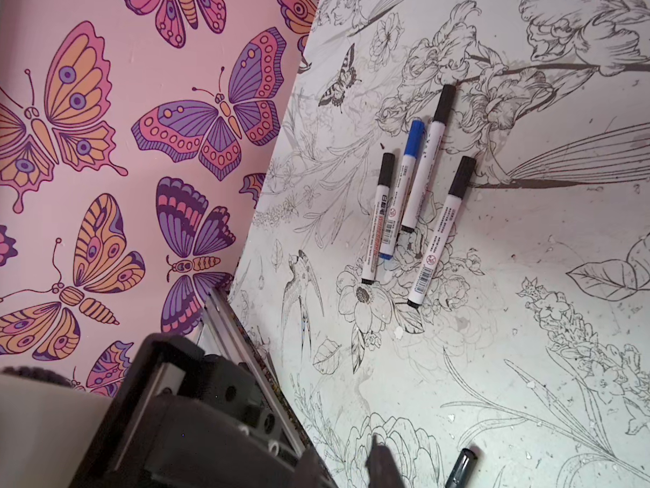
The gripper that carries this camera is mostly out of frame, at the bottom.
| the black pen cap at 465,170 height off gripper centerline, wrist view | 10mm up |
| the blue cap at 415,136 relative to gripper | 78mm to the right, 27mm up, 323mm forward |
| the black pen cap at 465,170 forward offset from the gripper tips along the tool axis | 258mm |
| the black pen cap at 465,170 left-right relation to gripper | right |
